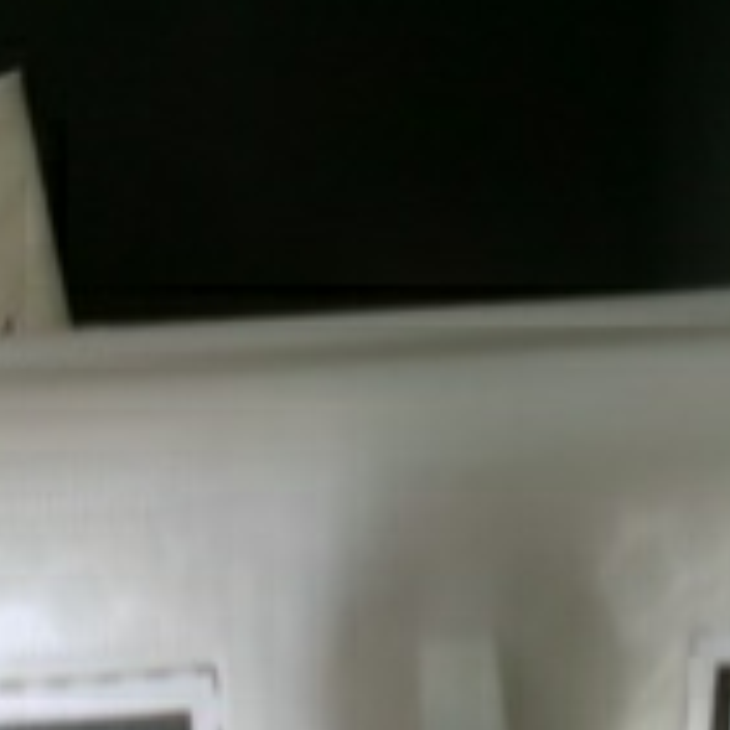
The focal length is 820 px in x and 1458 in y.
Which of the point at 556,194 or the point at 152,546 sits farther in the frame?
the point at 556,194

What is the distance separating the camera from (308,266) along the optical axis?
5.62 inches

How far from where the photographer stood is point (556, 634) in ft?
0.254

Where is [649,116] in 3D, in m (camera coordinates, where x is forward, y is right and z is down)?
(0.137, 0.048, -0.024)

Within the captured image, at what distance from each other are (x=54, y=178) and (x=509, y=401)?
0.096 meters

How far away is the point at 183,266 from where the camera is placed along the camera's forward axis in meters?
0.143

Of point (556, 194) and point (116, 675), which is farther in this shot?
point (556, 194)

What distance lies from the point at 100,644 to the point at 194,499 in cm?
1.3

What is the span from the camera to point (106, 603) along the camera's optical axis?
7.7cm

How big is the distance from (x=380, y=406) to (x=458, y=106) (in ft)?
0.233

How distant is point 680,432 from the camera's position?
2.87 inches

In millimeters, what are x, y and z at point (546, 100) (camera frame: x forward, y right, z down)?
(137, 30, -25)

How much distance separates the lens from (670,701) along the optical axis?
0.079m

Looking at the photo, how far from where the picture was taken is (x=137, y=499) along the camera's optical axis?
0.075 metres

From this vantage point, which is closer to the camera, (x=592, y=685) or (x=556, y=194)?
(x=592, y=685)

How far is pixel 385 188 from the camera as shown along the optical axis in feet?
0.460

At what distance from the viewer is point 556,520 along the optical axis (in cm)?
7.5

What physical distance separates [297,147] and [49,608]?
72 millimetres

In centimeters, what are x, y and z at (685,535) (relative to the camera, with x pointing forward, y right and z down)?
(7.5, 3.0, 0.9)

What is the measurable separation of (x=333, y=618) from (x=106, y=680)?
0.072 feet
